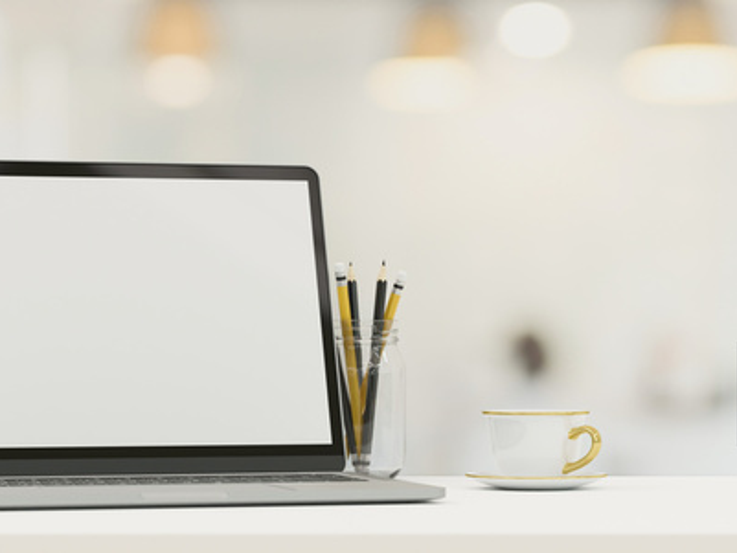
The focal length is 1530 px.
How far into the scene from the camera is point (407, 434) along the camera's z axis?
5.08 feet

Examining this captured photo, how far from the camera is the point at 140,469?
138 centimetres

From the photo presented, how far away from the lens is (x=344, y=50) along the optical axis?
1.57 metres

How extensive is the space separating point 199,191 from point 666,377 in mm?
505

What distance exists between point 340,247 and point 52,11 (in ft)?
1.23

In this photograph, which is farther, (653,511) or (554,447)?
(554,447)

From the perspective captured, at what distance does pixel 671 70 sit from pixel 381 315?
16.0 inches

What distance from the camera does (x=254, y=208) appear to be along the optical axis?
148 cm

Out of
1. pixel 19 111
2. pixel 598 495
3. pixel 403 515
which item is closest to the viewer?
pixel 403 515

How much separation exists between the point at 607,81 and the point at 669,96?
2.6 inches

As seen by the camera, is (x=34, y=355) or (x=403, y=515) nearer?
(x=403, y=515)

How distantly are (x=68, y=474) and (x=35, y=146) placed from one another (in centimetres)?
37

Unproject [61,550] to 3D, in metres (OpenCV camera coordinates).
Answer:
(-0.19, 0.17, 0.94)

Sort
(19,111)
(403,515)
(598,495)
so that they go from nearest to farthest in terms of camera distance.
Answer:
(403,515)
(598,495)
(19,111)

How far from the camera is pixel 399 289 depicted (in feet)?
4.82

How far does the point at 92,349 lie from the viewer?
1.41 m

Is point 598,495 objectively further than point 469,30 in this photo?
No

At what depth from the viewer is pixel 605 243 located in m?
1.56

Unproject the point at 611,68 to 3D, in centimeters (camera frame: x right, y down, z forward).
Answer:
(25, -21, 157)

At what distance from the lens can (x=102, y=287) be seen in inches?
56.2

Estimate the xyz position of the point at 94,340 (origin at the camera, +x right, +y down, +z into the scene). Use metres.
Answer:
(-0.25, 0.06, 1.41)

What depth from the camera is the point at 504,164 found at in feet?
5.14

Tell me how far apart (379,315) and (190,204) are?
0.69 ft
